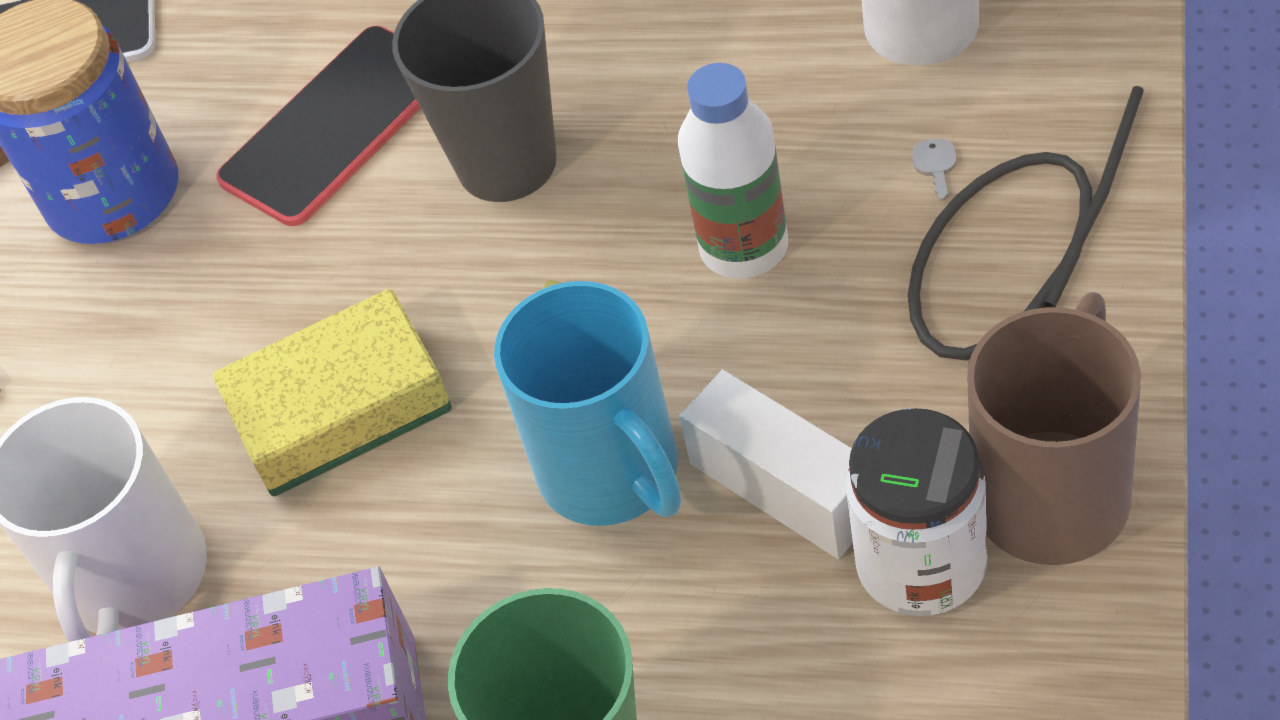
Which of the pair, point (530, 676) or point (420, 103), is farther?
point (420, 103)

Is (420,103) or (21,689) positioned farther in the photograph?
(420,103)

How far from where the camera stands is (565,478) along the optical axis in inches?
41.27

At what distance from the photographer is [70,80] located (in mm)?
1144

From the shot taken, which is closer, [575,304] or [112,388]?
[575,304]

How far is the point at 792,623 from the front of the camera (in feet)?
3.385

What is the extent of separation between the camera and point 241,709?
0.966 m

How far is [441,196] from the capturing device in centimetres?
122.7

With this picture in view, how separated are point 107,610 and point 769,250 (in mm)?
396

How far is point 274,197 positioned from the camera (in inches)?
48.60

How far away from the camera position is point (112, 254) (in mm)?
1238

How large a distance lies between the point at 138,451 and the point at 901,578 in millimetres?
373

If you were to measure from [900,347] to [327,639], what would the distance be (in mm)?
343

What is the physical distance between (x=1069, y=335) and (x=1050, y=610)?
0.133 metres

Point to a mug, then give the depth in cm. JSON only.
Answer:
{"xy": [112, 548], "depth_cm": 102.4}

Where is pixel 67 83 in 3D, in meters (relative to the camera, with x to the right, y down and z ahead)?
(-0.311, -0.150, 1.144)

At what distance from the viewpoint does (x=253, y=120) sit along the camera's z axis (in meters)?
1.285

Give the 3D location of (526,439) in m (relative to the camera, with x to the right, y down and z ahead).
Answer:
(-0.056, 0.039, 1.041)
